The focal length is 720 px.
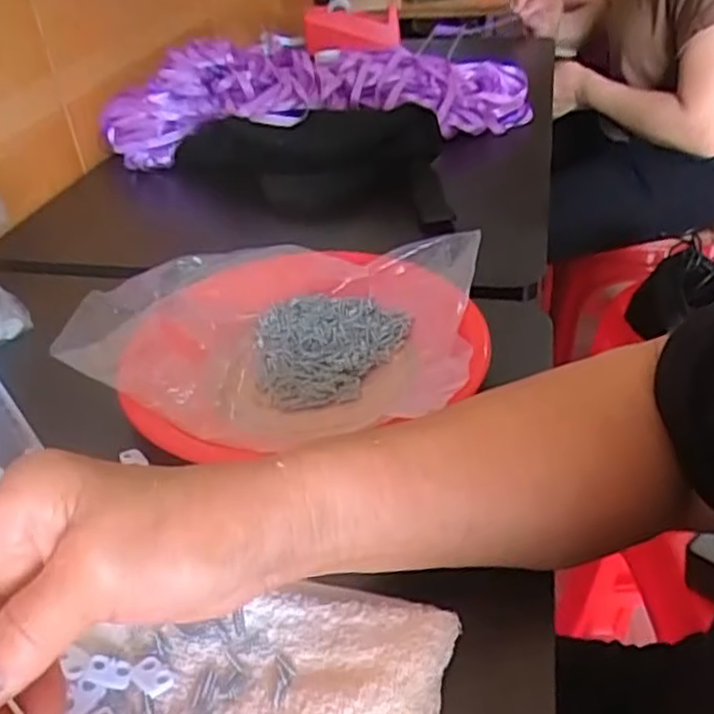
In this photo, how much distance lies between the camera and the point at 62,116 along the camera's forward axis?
735 millimetres

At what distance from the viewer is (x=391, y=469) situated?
28.5cm

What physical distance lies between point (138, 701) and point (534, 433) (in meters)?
0.196

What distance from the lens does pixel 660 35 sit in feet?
3.586

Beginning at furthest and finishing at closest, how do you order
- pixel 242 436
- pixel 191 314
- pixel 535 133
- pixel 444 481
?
pixel 535 133 → pixel 191 314 → pixel 242 436 → pixel 444 481

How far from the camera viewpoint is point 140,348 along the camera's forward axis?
1.471ft

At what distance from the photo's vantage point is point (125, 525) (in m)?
0.227

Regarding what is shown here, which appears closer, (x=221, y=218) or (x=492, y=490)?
(x=492, y=490)

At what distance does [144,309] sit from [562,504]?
0.937 feet

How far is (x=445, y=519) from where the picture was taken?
0.294m

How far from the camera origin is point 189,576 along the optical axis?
0.236 meters

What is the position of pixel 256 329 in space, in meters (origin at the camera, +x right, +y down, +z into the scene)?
(-0.071, -0.019, 0.512)

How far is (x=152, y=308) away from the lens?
1.519 ft

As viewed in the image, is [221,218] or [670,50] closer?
[221,218]

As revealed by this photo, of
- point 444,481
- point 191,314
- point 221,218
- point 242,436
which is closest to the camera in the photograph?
point 444,481

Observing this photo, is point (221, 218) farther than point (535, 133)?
No

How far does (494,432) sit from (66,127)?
627mm

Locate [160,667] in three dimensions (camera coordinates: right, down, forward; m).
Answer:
(-0.081, 0.127, 0.296)

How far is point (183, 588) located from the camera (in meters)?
0.236

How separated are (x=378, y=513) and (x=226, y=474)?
0.062m

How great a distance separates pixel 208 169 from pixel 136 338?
14.38 inches

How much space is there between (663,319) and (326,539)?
2.552 feet

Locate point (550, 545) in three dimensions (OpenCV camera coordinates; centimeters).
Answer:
(8.6, 8.4, 32.1)
